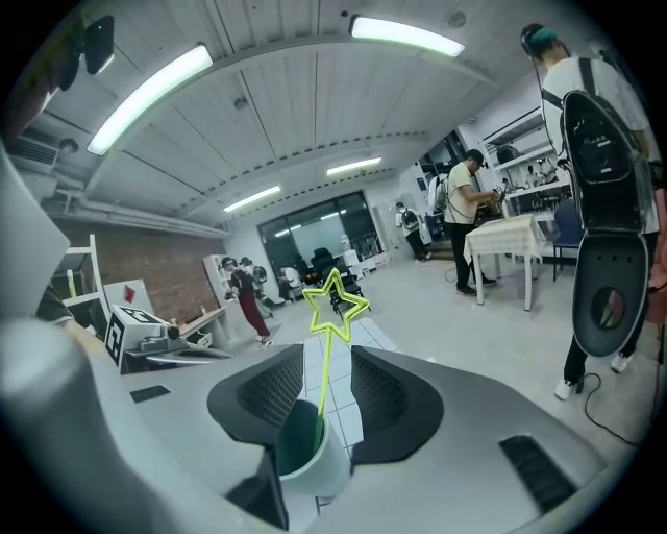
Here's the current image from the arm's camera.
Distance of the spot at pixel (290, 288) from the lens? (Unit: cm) ~433.1 cm
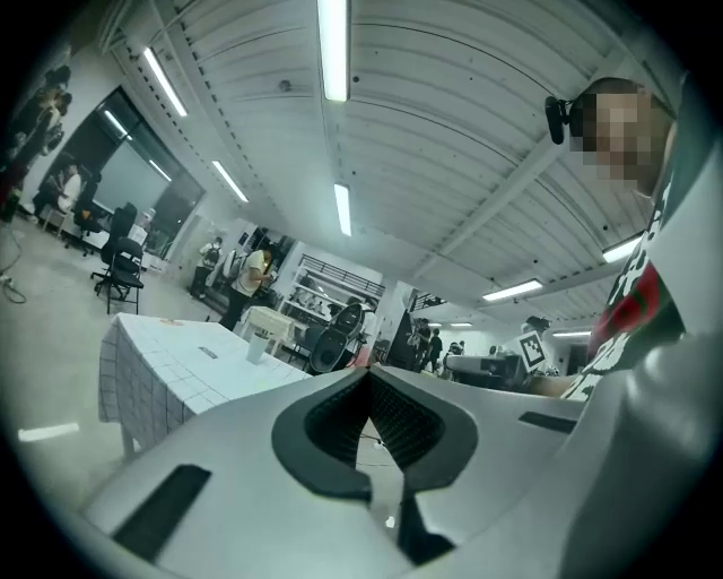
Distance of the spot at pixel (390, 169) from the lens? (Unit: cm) ~179.9 cm
